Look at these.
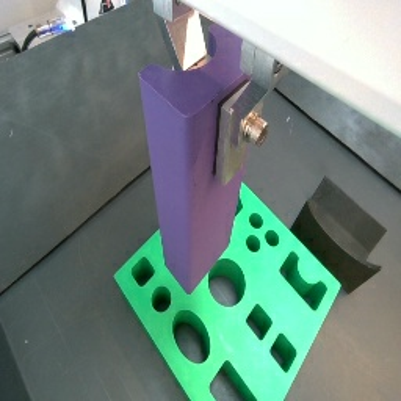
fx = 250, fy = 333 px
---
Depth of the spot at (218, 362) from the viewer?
29.4cm
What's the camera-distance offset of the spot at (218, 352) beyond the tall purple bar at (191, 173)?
16.5cm
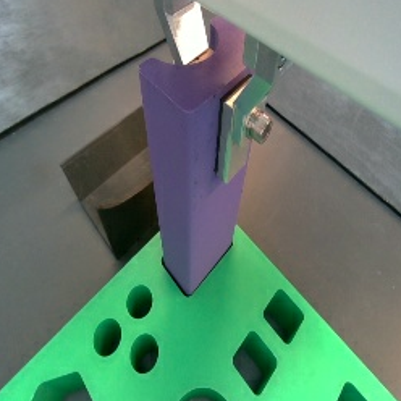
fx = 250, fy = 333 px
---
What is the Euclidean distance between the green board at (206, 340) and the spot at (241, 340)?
2.8cm
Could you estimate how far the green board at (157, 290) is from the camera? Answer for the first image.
33.3cm
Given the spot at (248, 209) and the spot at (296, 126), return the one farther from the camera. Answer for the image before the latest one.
the spot at (296, 126)
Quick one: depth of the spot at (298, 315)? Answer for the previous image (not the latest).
32.5cm
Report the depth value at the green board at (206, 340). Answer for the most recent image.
20.0cm
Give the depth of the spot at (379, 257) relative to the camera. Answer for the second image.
29.6cm
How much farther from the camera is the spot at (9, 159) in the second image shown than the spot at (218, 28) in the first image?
18.6cm
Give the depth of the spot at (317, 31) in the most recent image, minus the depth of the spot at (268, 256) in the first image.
-29.8cm
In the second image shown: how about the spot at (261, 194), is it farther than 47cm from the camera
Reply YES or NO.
NO
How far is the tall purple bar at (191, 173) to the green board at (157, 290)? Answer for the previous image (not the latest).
22.9cm
